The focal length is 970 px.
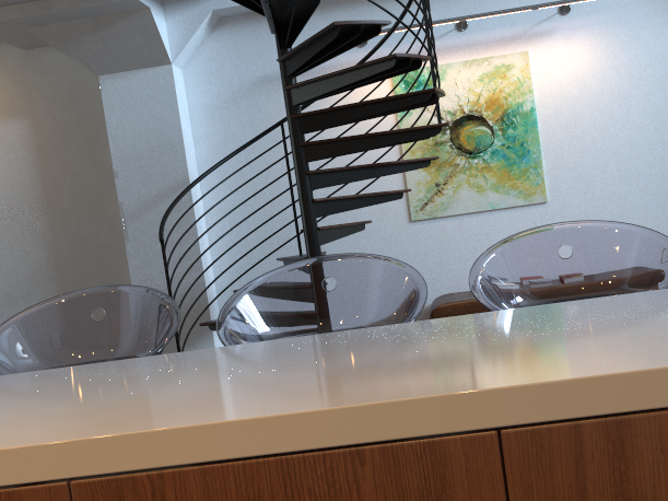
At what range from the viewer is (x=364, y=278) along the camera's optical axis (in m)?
2.57

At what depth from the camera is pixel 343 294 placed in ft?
8.49

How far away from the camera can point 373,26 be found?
567cm

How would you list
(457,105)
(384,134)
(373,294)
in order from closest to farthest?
(373,294) → (384,134) → (457,105)

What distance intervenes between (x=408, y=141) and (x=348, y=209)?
620mm

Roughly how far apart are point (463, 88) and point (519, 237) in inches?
212

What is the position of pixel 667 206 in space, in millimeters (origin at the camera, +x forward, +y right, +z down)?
(7611, 2636, -350)

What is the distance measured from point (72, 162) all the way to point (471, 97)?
10.9 ft

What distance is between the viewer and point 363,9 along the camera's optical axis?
7835 mm

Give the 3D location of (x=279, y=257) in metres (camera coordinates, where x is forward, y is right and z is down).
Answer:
(7.99, -0.45, 0.06)

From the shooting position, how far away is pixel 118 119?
7.80 metres

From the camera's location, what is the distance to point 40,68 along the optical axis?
26.8ft

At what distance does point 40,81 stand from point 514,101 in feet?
12.7

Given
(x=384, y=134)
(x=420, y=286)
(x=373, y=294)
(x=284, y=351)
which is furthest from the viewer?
(x=384, y=134)

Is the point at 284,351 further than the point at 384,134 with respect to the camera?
No

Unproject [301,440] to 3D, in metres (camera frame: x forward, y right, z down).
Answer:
(1.22, -0.04, 0.24)

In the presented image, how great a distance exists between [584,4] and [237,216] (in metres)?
3.22

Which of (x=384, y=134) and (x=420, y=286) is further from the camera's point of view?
(x=384, y=134)

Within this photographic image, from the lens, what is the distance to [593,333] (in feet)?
5.05

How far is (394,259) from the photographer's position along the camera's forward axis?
8.33 feet

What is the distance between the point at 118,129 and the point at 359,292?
5.62 meters

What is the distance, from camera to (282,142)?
7949mm

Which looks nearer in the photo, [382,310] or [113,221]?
[382,310]
